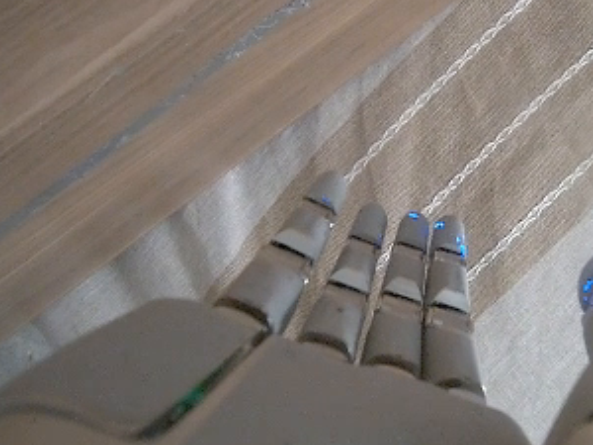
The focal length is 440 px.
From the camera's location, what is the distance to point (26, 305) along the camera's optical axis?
0.606 meters

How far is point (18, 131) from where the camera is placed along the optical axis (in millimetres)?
312

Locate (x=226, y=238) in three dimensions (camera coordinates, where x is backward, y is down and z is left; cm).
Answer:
(-64.3, 2.1, 8.3)

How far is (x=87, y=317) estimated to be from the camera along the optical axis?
691mm

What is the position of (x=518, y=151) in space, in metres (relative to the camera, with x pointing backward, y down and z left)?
(-0.545, -0.091, -0.294)

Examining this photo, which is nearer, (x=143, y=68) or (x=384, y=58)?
(x=143, y=68)

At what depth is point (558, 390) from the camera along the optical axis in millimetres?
546

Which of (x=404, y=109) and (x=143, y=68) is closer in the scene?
(x=143, y=68)

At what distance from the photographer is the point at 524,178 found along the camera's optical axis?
0.544 metres

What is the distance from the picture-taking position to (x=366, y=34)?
48.8 centimetres

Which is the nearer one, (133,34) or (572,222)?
(133,34)

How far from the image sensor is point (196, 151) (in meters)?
0.500

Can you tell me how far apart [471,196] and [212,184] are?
339mm

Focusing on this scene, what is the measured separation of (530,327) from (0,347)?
688 millimetres

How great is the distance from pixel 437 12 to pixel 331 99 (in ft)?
0.562

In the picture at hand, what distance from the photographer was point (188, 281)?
65.7 cm

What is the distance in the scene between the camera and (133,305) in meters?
0.677

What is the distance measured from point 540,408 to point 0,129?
2.057 ft

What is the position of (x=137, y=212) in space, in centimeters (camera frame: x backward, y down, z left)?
(-55.6, -0.7, 15.9)

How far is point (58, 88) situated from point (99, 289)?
434 mm

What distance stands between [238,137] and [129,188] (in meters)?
0.119
